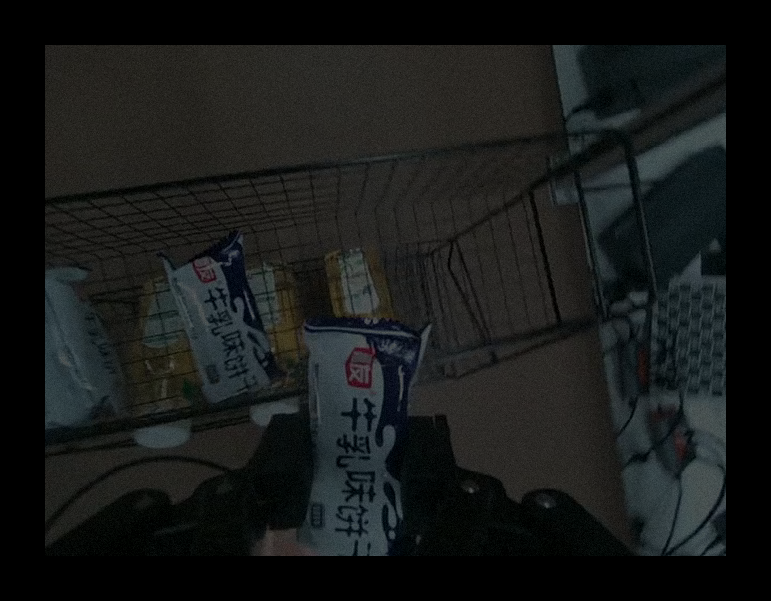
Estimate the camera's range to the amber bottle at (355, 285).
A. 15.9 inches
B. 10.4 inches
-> A
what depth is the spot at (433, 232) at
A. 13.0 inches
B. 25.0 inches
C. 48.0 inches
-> B
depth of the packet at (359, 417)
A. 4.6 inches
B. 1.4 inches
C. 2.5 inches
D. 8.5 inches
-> A
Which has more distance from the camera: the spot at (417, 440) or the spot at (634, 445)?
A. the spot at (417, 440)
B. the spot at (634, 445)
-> B
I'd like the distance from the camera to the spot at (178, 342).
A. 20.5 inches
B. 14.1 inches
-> B
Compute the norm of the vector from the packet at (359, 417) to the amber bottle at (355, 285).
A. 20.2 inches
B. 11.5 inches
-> B
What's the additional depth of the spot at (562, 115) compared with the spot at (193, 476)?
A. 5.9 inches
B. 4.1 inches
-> B
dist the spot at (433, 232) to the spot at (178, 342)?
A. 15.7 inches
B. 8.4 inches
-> A
